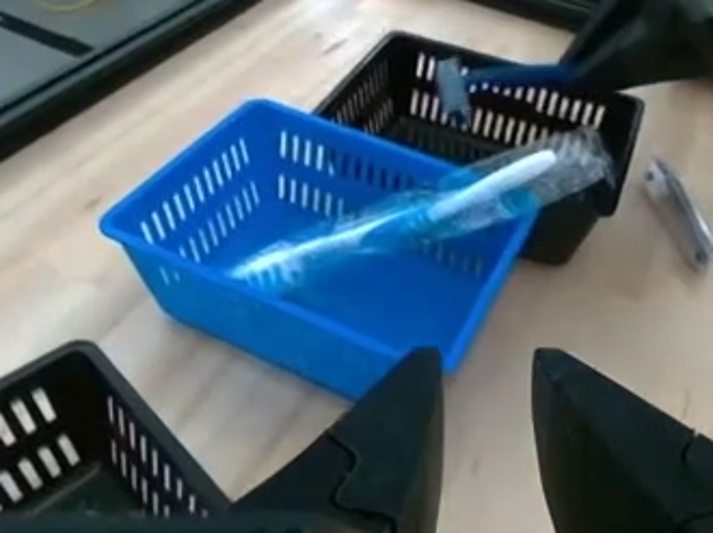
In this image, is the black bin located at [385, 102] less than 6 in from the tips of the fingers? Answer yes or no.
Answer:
no
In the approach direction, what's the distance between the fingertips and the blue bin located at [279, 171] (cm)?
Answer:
26
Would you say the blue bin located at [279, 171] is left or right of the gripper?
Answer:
left
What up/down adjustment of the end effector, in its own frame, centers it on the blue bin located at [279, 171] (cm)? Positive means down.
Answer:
2
